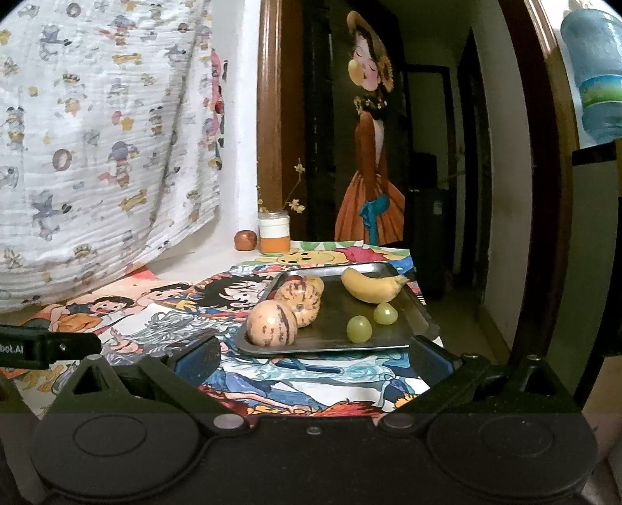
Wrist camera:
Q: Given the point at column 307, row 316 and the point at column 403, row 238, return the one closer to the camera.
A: The closer one is the point at column 307, row 316.
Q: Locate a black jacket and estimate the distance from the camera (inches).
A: No black jacket in view, so I can't say.
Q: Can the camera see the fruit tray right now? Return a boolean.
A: true
